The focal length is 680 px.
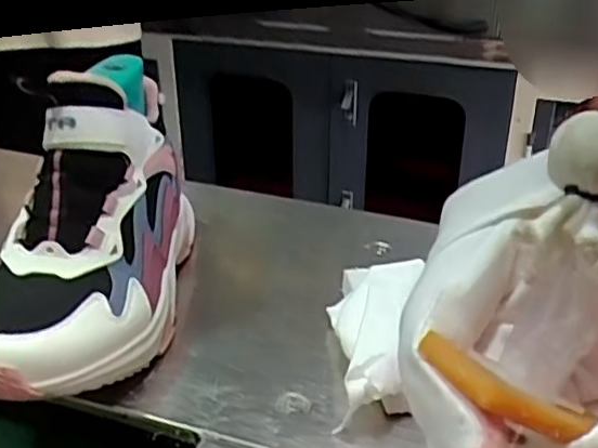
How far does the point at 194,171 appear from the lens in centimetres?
192.5

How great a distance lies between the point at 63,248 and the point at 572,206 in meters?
0.32

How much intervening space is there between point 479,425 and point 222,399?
27.9 cm

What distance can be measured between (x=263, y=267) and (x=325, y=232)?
0.10 metres

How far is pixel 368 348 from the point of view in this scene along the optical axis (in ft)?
1.19

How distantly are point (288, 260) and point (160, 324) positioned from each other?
0.29 meters

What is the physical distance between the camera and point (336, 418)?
0.38 meters

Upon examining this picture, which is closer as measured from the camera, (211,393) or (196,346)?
(211,393)

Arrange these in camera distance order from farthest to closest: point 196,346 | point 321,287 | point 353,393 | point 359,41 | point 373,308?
point 359,41 → point 321,287 → point 196,346 → point 373,308 → point 353,393

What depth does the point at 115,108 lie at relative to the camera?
1.424ft

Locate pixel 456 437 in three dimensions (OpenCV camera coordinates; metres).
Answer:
(0.032, 0.044, 0.136)

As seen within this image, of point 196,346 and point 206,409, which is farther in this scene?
point 196,346

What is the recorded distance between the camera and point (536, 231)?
15.2 cm

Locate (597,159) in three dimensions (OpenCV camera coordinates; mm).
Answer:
(63, -14, 140)

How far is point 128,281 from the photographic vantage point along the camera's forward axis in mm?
416

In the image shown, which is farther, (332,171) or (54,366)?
(332,171)

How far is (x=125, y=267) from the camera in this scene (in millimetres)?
418

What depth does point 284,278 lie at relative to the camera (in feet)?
2.37

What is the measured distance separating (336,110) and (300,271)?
95.4 cm

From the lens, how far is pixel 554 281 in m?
0.15

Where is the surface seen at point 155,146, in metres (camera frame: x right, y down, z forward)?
(-0.102, -0.055, 0.485)

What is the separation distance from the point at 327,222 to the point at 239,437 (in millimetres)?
302

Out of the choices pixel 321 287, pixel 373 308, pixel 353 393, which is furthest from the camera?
pixel 321 287
